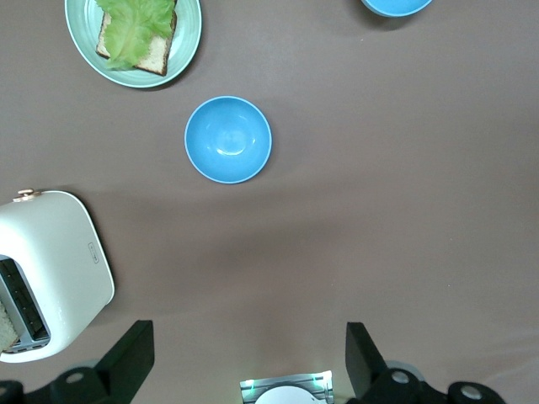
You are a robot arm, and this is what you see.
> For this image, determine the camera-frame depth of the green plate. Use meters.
0.491 meters
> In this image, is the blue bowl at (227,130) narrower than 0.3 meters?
yep
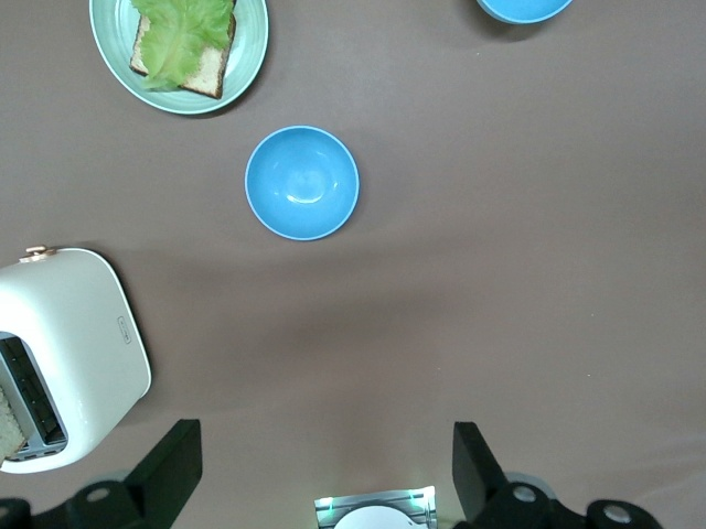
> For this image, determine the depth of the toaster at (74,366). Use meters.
0.463 meters
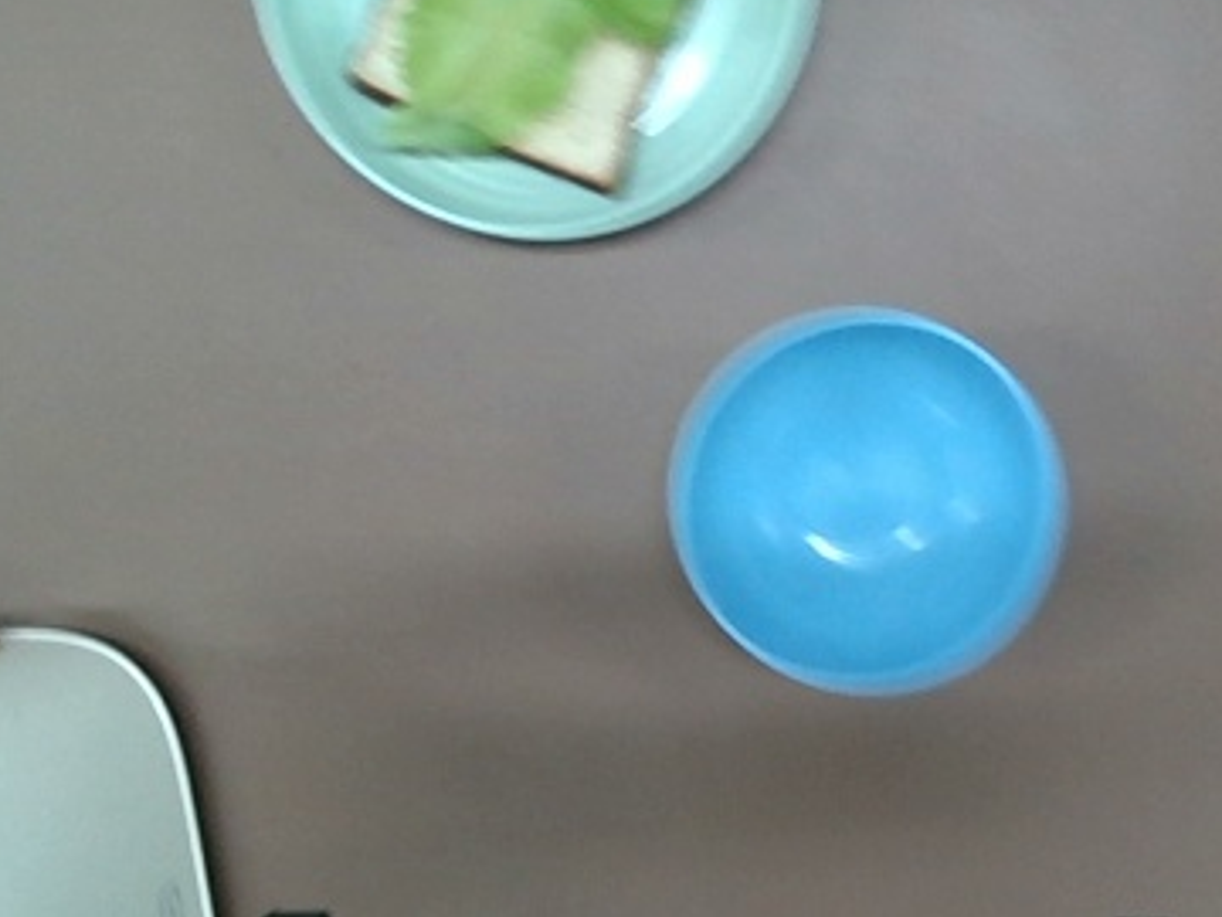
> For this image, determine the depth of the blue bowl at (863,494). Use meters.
0.506 meters
